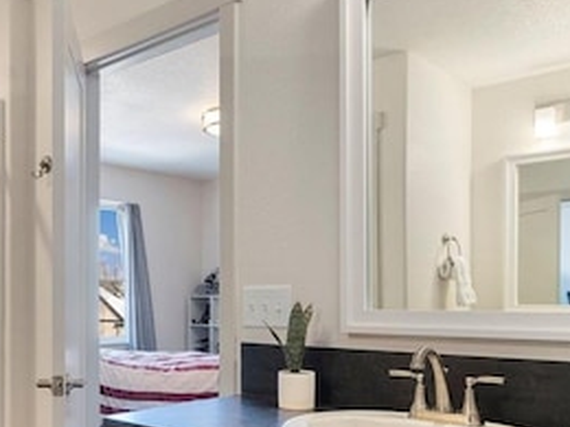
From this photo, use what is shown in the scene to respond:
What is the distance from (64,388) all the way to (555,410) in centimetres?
119

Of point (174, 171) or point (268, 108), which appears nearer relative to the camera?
point (268, 108)

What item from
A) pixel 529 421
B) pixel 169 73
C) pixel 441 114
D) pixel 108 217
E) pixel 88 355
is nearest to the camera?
pixel 529 421

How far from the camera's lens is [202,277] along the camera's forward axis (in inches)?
274

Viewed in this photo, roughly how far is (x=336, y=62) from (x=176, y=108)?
2830mm

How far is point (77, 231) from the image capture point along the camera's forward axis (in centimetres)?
199

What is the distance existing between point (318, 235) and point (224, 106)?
53 centimetres

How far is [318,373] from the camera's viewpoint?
1736 mm

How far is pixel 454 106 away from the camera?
5.65 feet

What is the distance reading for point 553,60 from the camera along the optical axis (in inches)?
63.4

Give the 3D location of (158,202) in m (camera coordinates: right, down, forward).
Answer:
(-1.34, -0.11, 6.62)

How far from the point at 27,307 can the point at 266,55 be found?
140 cm

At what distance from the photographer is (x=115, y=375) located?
4.17m

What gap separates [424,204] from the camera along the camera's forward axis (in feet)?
5.68

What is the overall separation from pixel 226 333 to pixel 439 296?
621 millimetres

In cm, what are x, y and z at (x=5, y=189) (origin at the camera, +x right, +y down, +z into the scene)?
(-118, -12, 255)

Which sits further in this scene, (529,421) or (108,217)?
(108,217)

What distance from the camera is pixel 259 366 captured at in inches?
72.5

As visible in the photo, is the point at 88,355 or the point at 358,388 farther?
the point at 88,355

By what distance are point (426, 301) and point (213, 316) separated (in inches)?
203

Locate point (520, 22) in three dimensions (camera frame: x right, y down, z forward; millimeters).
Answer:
(489, -402, 1672)

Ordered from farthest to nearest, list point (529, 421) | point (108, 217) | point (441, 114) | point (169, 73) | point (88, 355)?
point (108, 217) → point (169, 73) → point (88, 355) → point (441, 114) → point (529, 421)

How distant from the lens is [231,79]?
2027 millimetres
